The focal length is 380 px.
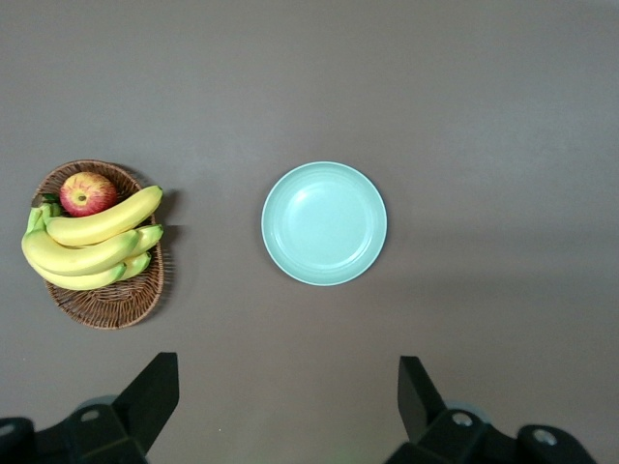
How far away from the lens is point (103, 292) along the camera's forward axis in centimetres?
63.9

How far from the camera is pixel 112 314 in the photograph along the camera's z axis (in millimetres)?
632

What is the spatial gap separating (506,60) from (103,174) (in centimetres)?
65.9

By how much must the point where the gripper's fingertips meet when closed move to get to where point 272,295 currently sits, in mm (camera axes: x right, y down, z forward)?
(-58, 39, 476)

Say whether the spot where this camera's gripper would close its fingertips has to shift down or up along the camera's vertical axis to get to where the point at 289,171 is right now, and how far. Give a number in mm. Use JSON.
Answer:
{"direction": "up", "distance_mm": 168}

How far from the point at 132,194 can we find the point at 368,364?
489 millimetres

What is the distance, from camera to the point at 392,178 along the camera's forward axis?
23.94 inches

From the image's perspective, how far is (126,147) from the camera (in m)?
0.613

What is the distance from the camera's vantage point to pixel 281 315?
0.644m

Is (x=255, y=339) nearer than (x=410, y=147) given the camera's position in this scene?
No

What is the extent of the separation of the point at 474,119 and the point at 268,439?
0.655 metres

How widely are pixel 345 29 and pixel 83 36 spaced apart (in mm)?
416

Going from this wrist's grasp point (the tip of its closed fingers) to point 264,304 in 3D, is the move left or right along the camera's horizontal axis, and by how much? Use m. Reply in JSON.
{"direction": "left", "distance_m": 0.072}

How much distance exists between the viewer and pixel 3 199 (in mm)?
632

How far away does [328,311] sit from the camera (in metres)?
0.641

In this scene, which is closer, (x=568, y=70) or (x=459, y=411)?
(x=459, y=411)

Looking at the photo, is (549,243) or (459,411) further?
(549,243)

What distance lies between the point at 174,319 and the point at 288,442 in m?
0.303

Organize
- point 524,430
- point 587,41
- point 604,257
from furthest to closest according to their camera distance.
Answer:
1. point 604,257
2. point 587,41
3. point 524,430

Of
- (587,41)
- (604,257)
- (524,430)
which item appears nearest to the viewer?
(524,430)

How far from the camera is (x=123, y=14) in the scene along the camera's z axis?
585 millimetres

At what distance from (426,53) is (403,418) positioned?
58.3cm

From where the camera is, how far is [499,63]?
57.9 centimetres

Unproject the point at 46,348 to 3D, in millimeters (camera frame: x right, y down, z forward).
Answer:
(-476, 202, 666)

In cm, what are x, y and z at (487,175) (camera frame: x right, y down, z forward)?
(28.3, -9.8, 60.3)

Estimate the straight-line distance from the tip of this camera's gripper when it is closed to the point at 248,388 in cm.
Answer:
55.2

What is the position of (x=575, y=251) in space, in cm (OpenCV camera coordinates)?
(43.6, 2.6, 61.5)
